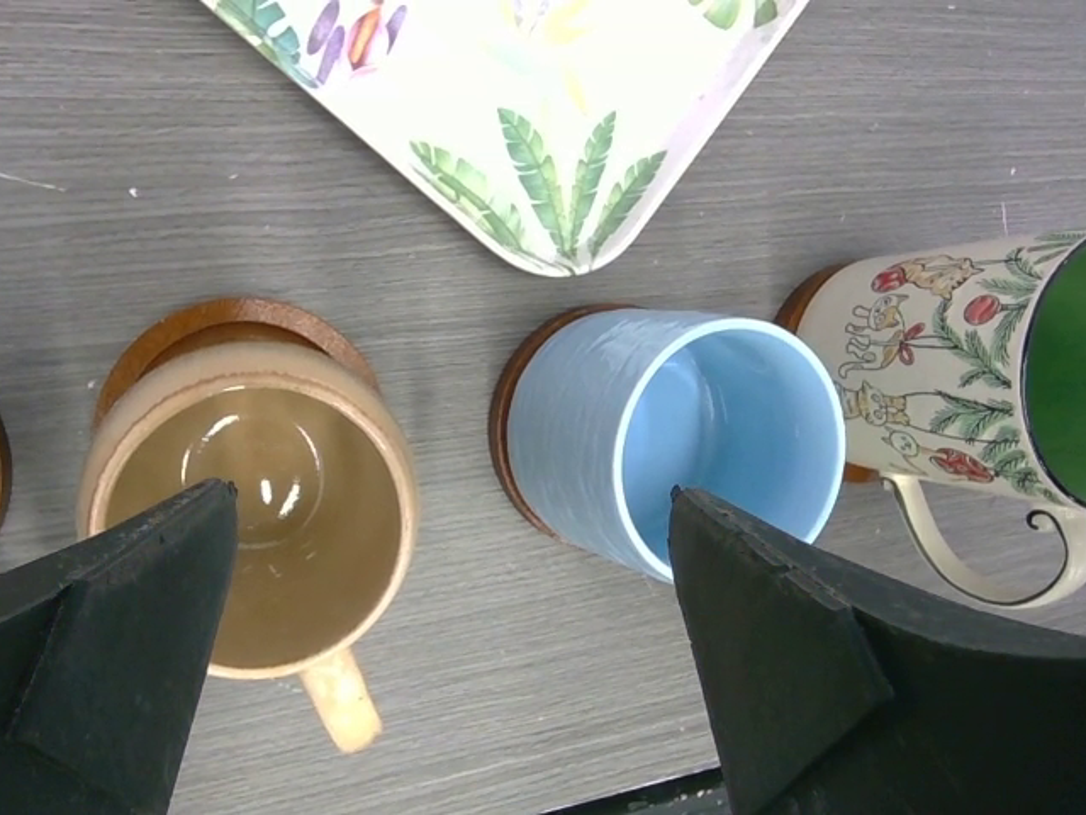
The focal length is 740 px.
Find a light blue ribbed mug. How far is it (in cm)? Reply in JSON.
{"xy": [715, 411], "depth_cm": 32.1}
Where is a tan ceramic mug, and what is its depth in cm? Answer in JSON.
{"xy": [291, 425], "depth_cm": 28.1}
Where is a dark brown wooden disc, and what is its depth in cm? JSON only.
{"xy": [211, 323], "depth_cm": 27.2}
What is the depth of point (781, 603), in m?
0.097
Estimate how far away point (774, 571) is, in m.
0.099
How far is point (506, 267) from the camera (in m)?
0.313
